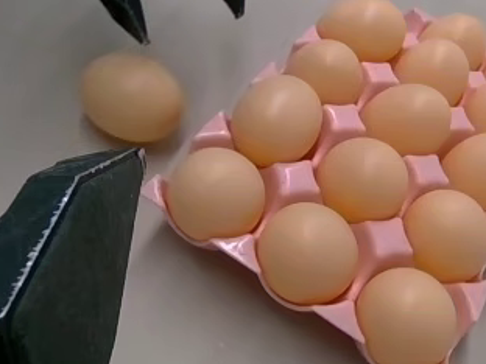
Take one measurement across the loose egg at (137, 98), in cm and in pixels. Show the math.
Physical span ≈ 4.6 cm
Endpoints: (81, 98), (184, 98)
Span in the image = 184 − 81 = 103 px
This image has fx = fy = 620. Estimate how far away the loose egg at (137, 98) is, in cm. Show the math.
Distance = focal length × physical span / span in the image = 620 × 4.6 / 103 = 27.7 cm
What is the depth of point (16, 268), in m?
0.062
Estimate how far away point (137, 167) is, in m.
0.103
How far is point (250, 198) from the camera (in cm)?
23.8
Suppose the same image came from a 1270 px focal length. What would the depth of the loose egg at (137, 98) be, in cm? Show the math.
Distance = focal length × physical span / span in the image = 1270 × 4.6 / 103 = 56.7 cm
